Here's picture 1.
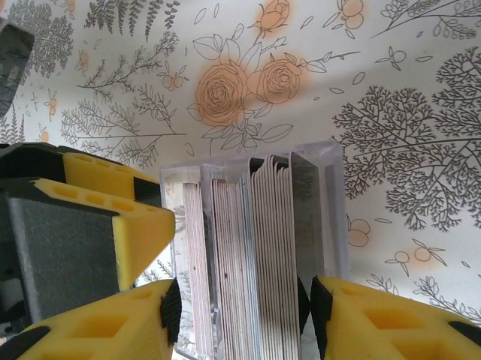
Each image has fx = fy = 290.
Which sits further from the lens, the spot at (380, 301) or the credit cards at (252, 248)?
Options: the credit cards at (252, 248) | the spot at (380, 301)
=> the credit cards at (252, 248)
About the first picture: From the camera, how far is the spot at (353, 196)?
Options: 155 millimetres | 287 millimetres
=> 155 millimetres
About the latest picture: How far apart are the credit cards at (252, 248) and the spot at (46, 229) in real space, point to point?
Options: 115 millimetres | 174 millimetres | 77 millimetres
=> 77 millimetres
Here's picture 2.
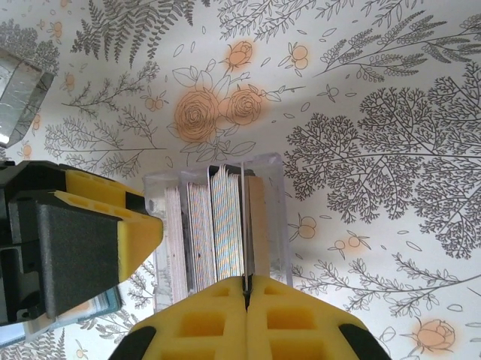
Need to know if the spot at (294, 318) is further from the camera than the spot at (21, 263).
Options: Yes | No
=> No
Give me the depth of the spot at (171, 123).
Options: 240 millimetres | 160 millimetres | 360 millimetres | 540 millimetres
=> 240 millimetres
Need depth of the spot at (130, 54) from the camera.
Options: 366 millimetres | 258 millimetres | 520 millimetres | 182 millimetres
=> 258 millimetres
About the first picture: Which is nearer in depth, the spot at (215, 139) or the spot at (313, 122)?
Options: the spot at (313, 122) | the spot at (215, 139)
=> the spot at (313, 122)
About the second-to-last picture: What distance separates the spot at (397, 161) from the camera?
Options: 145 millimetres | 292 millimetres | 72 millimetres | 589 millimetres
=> 145 millimetres
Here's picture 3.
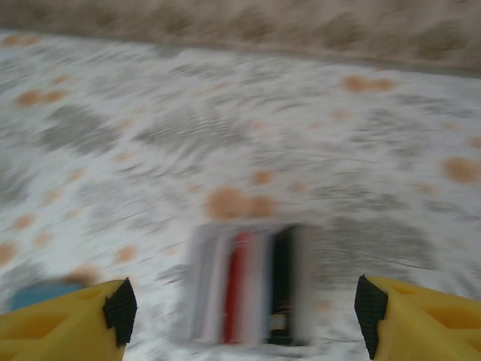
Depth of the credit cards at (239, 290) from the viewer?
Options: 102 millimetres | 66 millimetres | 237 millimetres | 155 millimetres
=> 237 millimetres
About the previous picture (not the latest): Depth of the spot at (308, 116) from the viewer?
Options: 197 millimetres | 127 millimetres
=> 197 millimetres
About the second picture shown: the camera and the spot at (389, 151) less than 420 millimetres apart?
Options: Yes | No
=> Yes
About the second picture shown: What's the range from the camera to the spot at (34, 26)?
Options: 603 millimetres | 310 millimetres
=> 310 millimetres
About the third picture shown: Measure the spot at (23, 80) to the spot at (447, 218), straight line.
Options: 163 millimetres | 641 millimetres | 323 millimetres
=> 641 millimetres
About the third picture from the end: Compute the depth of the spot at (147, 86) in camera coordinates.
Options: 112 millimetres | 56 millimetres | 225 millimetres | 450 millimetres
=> 225 millimetres
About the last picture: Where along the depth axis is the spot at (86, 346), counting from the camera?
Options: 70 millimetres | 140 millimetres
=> 70 millimetres
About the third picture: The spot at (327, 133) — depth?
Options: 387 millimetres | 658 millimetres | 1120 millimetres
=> 387 millimetres
